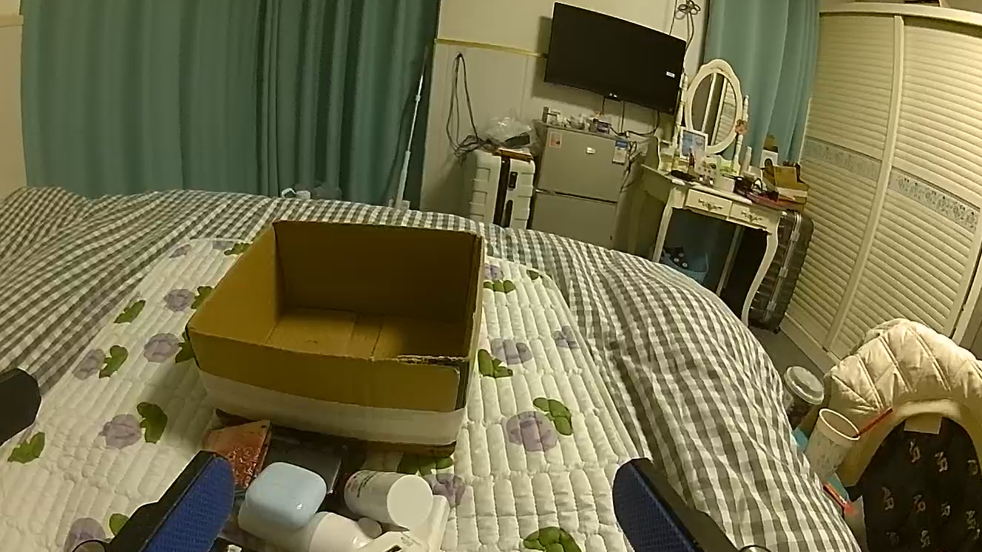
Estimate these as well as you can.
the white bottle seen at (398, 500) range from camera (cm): 29.3
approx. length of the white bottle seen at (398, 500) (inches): 2.5
